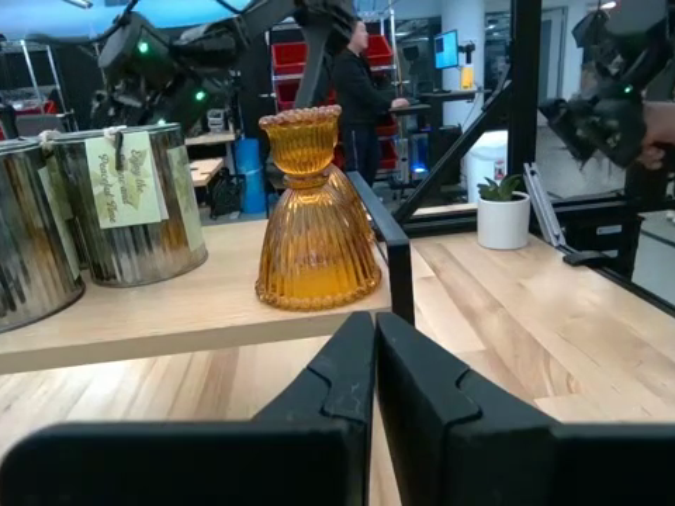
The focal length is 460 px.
Looking at the point at (48, 163) and the point at (581, 377), the camera sits closer to the point at (48, 163).
The photo places the point at (671, 245) at a depth of 2637 millimeters.
The distance between the lens and the point at (146, 56) is 518 millimeters.
The distance from the point at (671, 245) to the point at (146, 56) is 3028 millimeters.
From the viewpoint of this photo, the point at (644, 419) is 333 millimeters away.
The camera depth at the point at (14, 385) is 469 millimeters.
